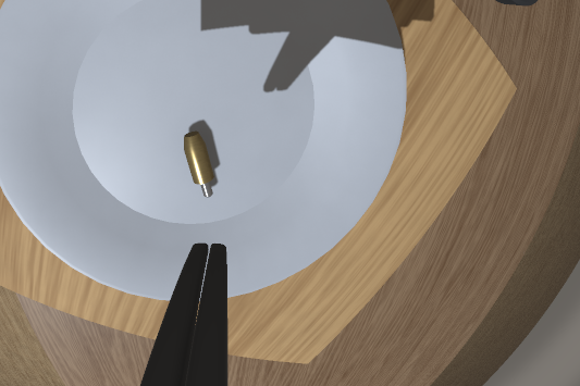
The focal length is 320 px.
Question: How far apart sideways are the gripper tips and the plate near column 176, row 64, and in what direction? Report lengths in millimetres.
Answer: With respect to the gripper tips, the lateral displacement of the plate near column 176, row 64 is 23 millimetres to the left.

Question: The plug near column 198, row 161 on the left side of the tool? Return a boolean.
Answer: True

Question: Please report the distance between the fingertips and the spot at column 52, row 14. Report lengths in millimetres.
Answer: The spot at column 52, row 14 is located 132 millimetres from the end effector's fingertips.

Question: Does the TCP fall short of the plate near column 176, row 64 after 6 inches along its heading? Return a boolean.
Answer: False

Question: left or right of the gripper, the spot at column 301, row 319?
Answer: Relative to the gripper, the spot at column 301, row 319 is on the right.

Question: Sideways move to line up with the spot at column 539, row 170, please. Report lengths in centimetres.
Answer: Laterally, the spot at column 539, row 170 lies away from the gripper tips by 32.9 centimetres to the right.

